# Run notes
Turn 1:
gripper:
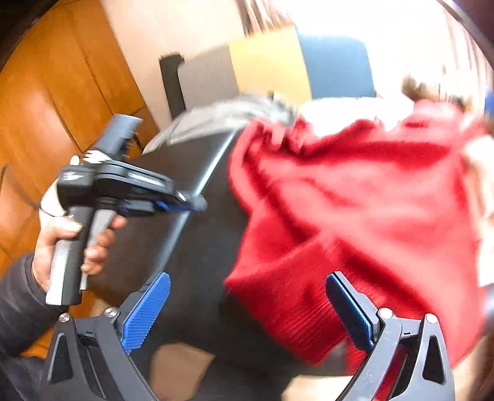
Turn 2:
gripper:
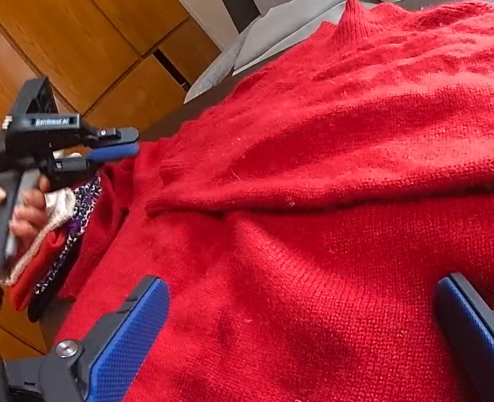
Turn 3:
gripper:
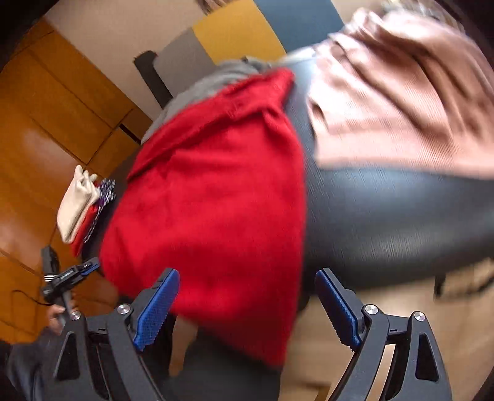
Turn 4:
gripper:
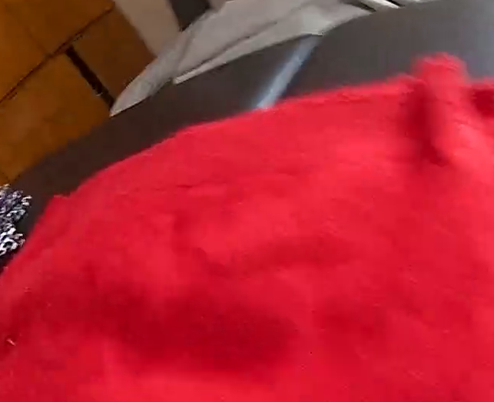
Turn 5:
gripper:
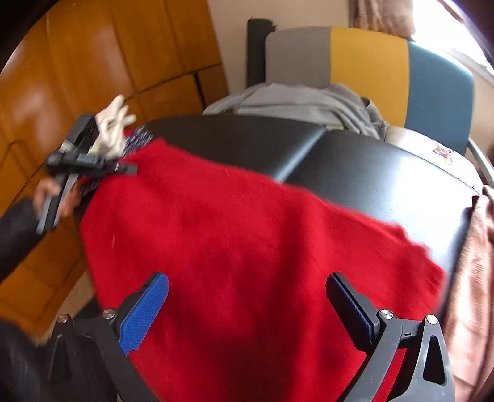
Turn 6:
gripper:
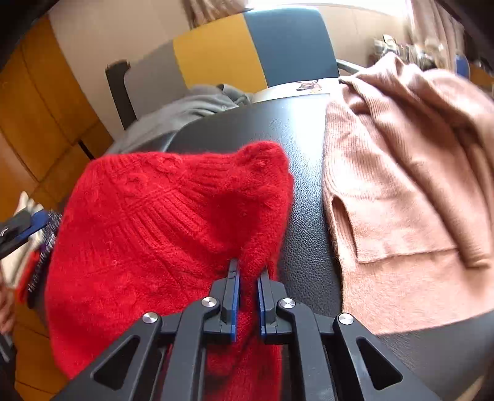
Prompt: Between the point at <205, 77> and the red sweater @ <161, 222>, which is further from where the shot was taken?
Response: the point at <205, 77>

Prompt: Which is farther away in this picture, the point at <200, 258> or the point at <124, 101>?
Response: the point at <124, 101>

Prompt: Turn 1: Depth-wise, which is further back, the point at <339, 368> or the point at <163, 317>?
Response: the point at <163, 317>

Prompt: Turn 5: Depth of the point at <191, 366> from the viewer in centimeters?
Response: 11.4 cm

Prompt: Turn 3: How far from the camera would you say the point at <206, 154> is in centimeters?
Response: 26.7 cm

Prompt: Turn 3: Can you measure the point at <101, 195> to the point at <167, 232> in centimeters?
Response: 50.3 cm

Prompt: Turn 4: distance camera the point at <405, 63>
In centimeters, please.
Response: 37.2 cm

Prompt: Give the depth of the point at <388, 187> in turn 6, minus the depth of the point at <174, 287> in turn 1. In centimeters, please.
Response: -7.1 cm

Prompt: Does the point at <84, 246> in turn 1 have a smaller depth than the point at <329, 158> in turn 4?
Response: yes

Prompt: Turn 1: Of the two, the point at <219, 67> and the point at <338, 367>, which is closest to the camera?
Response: the point at <338, 367>

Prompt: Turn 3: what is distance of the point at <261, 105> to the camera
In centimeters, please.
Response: 25.0 cm

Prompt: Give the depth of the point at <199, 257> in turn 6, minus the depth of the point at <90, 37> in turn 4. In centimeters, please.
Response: -137.8 cm

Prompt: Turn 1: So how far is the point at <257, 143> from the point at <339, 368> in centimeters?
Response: 31.4 cm

